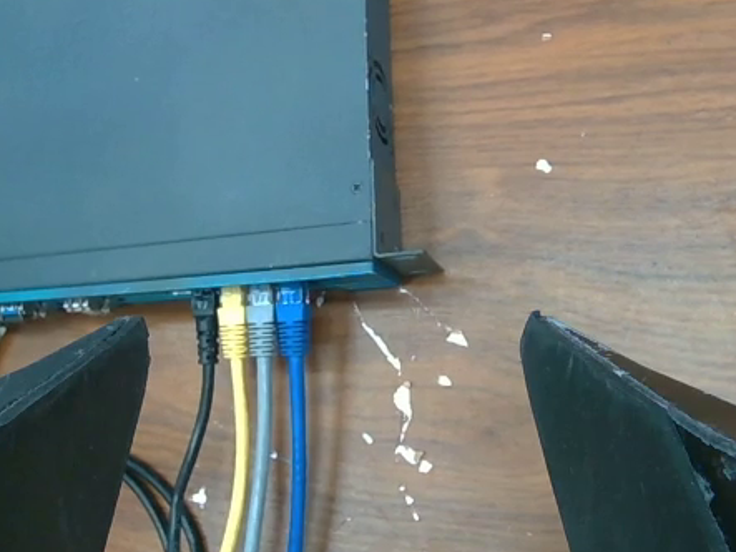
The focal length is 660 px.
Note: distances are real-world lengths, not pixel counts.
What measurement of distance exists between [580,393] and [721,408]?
26 mm

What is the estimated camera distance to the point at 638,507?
9.6 cm

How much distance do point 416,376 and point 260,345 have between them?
0.068 meters

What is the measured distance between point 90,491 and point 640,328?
21.4 cm

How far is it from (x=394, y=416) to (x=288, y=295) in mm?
69

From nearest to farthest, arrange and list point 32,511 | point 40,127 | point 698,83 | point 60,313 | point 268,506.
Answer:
point 32,511, point 698,83, point 268,506, point 40,127, point 60,313

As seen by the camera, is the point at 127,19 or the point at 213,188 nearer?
the point at 213,188

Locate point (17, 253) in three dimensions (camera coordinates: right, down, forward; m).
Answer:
(-0.169, -0.011, 0.305)

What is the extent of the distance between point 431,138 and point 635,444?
22.1 centimetres

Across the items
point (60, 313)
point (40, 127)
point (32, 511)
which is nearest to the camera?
point (32, 511)

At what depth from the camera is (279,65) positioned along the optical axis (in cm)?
27.9

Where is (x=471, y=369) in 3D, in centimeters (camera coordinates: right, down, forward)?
(4.3, 3.9, 27.7)

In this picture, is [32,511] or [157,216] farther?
[157,216]

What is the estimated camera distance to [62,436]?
0.337 ft

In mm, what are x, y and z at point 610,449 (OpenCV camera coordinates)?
(38, 27, 105)

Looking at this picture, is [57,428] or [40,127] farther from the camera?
[40,127]

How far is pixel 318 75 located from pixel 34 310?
17.9 cm

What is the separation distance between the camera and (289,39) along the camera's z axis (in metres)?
0.280

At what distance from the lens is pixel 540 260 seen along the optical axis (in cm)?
27.6

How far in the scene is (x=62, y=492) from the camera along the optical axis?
10.3 cm

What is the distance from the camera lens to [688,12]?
0.897ft

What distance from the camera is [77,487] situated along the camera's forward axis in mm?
109

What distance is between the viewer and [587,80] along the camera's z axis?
0.282 metres
